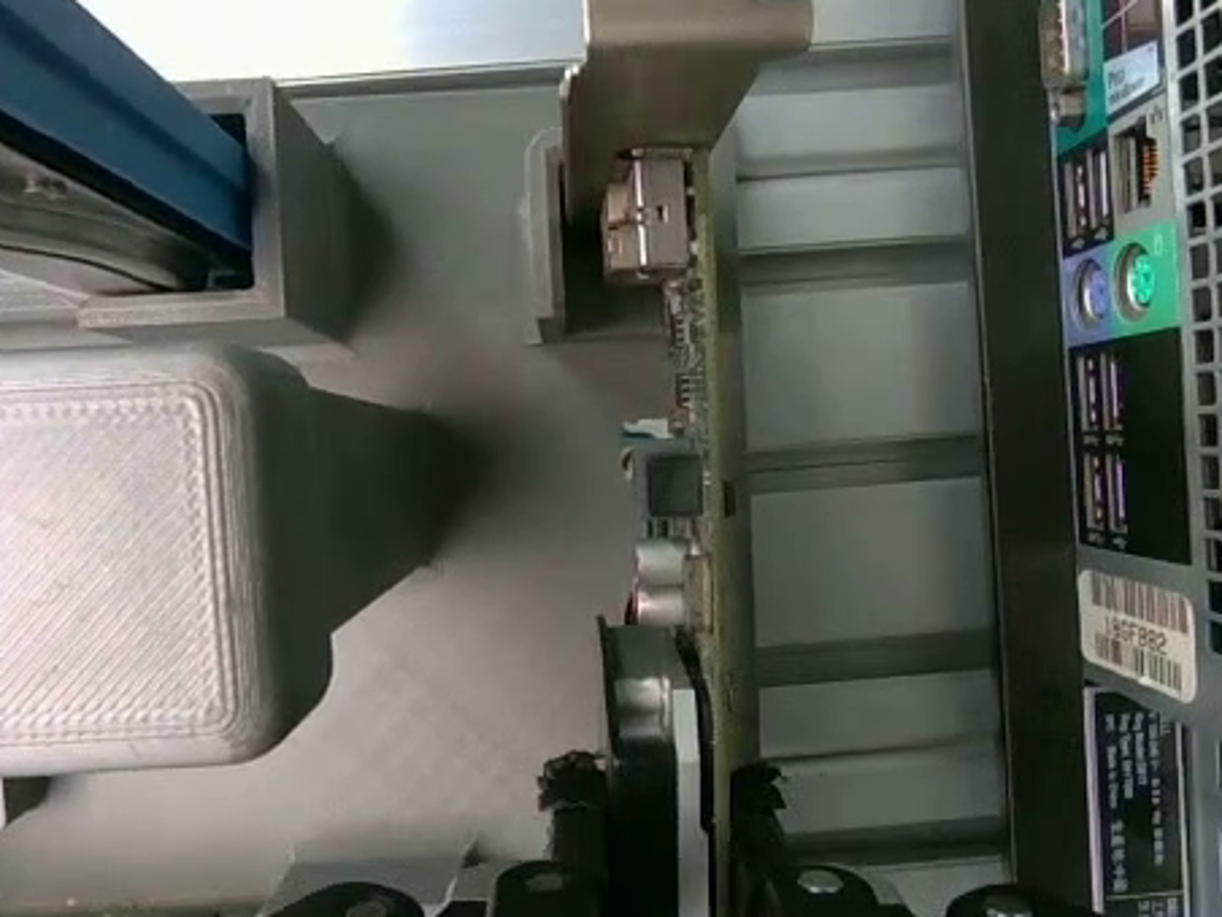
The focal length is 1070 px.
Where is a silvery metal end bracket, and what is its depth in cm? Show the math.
Pixel: (682, 33)
Opposite edges: (585, 55), (782, 55)
Span in the image = 782 - 585 = 197 px
Actual span ≈ 1.8 cm
Distance = focal length * actual span / span in the image = 1070 * 1.8 / 197 = 9.8 cm
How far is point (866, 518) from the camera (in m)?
0.217
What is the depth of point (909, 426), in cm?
21.5
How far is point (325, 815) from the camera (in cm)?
21.1
